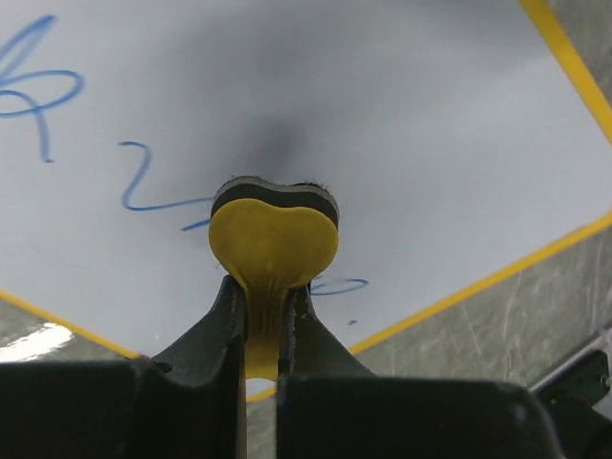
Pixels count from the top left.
Estimate the true distance between the point at (536, 380) and the point at (276, 28).
Options: 39.8 inches | 20.3 inches
20.3 inches
Quick check: how far is the point at (187, 8) from the point at (571, 17)?
Options: 67.4 inches | 32.9 inches | 16.0 inches
16.0 inches
Can you measure the point at (194, 227) to the point at (29, 26)?
Options: 3.8 inches | 1.4 inches | 2.3 inches
3.8 inches
Check if the point at (536, 380) is closer to camera than the point at (571, 17).
Options: Yes | No
No
how much further back is the point at (194, 227) compared to the point at (29, 26)
Options: 15.9 inches | 4.3 inches | 2.3 inches | 8.3 inches
2.3 inches
